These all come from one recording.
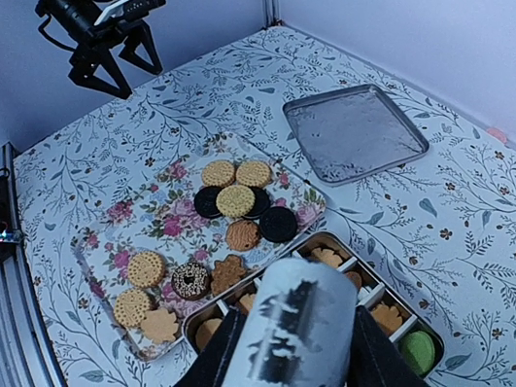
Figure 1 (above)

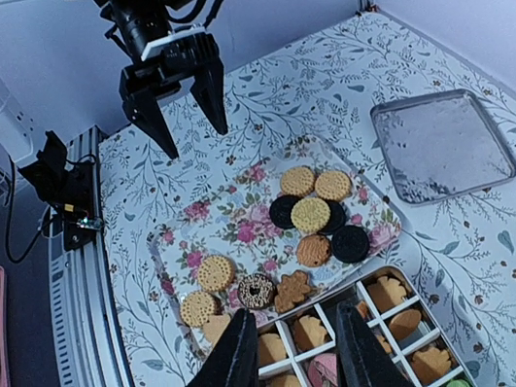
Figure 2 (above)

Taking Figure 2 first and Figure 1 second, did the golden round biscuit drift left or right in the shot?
left

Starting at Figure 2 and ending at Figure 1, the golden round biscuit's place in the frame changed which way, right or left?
left

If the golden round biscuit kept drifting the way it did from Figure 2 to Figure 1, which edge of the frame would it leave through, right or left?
left

